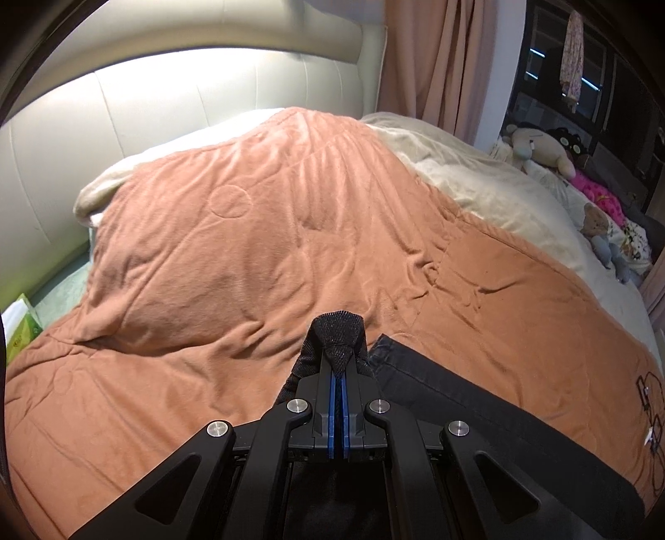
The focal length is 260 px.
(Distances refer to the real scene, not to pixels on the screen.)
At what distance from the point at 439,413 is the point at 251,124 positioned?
0.555 m

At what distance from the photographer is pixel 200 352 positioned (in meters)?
0.247

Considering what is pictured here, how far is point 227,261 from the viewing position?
0.839 feet

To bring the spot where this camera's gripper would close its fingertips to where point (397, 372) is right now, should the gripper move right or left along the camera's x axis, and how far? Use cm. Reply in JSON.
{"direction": "right", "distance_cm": 7.2}

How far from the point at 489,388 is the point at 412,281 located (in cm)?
19.3

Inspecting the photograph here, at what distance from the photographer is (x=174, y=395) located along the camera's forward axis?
22.9 cm

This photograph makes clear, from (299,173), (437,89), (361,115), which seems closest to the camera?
(299,173)

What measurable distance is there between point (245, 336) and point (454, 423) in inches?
9.24

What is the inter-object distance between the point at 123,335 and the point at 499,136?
57.22 inches

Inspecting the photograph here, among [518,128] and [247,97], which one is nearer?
[247,97]

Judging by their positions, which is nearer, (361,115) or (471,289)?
(471,289)

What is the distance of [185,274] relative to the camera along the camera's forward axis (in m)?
0.237

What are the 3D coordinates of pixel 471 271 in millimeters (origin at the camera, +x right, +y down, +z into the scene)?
(241, -24, 407)

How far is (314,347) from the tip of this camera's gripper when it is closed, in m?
0.019

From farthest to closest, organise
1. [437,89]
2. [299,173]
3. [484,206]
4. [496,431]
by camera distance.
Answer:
[437,89] > [484,206] > [299,173] > [496,431]

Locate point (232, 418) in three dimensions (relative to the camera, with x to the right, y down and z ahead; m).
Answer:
(-0.109, 0.141, 0.230)

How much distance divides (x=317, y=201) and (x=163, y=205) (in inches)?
9.07

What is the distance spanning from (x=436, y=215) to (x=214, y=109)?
59.0cm

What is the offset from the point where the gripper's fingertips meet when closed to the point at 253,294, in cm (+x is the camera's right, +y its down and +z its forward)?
(-8.9, -2.5, 14.0)

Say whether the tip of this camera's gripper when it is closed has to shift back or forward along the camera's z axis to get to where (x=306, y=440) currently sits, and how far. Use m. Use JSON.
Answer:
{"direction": "back", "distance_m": 0.064}

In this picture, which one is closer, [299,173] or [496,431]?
[496,431]

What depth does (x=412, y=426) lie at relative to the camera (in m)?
0.067

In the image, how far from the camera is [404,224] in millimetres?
431

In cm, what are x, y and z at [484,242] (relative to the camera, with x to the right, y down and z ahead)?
(31.3, -8.9, 46.6)

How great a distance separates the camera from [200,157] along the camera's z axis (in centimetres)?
28.6

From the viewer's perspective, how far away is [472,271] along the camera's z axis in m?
0.408

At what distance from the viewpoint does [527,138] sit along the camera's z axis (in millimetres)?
760
